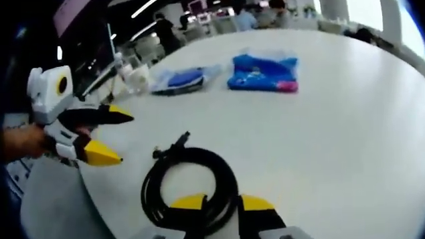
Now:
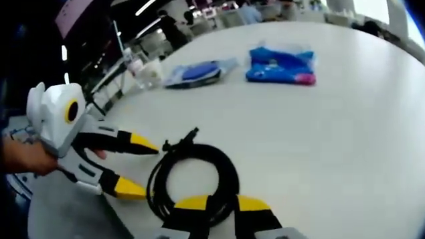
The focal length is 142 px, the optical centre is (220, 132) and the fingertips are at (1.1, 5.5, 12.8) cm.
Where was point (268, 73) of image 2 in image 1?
[250, 81]
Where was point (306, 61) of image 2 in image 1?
[290, 69]
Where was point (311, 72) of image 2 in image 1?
[294, 79]
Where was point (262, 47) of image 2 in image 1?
[246, 55]
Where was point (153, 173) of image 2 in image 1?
[146, 179]
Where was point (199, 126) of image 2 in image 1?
[189, 130]
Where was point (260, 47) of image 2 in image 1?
[243, 54]
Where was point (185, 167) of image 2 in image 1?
[178, 172]
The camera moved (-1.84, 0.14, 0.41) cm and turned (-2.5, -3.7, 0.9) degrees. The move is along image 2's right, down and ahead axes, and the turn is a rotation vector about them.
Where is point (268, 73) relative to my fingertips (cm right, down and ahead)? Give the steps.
In image 1: (250, 81)
Lens distortion: too large to triangulate
Depth by eye ≈ 23.5 cm
Right of the camera ≈ 8.8 cm
Down from the camera ≈ -10.8 cm
From the fingertips = (right, down, depth) - fingertips = (8.8, -10.8, 23.5) - (1.1, 5.5, 12.8) = (7.7, -16.3, 10.7) cm
Between the fingers? no
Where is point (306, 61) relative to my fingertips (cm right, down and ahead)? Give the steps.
In image 1: (290, 69)
Lens distortion: too large to triangulate
Depth by eye ≈ 20.1 cm
Right of the camera ≈ 15.9 cm
Down from the camera ≈ -13.0 cm
From the fingertips = (right, down, depth) - fingertips = (15.9, -13.0, 20.1) - (1.1, 5.5, 12.8) = (14.8, -18.5, 7.3) cm
Between the fingers? no
